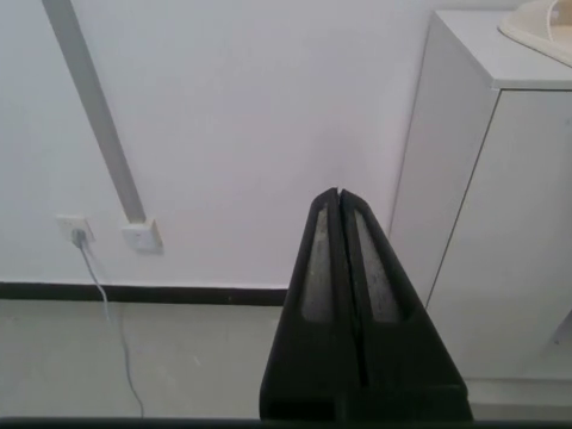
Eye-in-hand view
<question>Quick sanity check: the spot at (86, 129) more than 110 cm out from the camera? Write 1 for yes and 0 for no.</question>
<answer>0</answer>
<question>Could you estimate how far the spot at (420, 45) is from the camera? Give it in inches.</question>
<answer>21.4 in.</answer>
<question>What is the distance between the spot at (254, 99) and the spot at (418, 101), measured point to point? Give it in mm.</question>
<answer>249 mm.</answer>
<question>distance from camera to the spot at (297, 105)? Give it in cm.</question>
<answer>60.8 cm.</answer>
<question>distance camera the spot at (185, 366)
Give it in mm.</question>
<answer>817 mm.</answer>
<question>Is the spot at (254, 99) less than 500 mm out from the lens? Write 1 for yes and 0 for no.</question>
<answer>0</answer>
